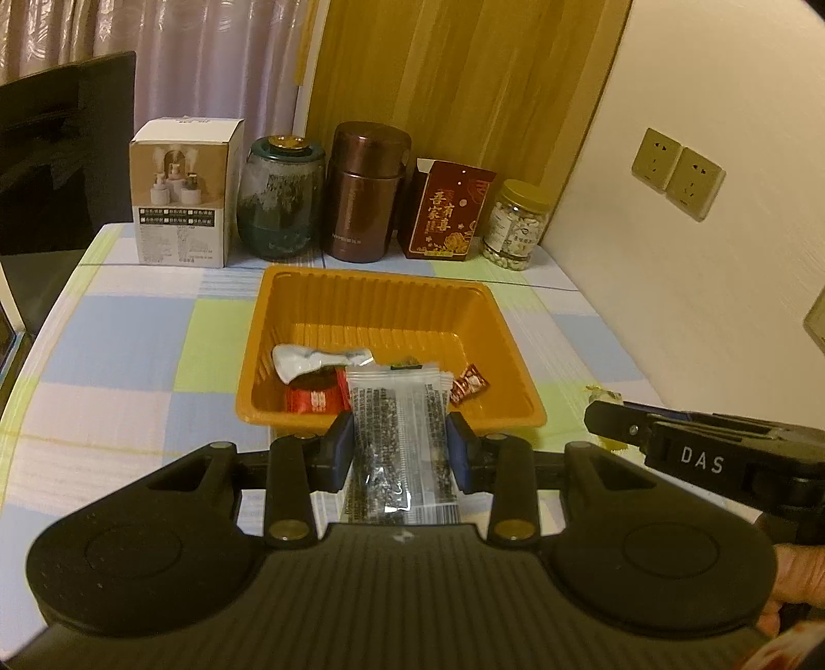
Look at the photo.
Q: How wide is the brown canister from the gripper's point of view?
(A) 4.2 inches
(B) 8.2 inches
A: (A)
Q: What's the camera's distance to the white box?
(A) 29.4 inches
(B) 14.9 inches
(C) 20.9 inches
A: (B)
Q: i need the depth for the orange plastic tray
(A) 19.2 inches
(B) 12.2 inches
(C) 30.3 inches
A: (A)
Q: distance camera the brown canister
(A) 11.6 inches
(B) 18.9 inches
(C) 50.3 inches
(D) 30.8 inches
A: (B)
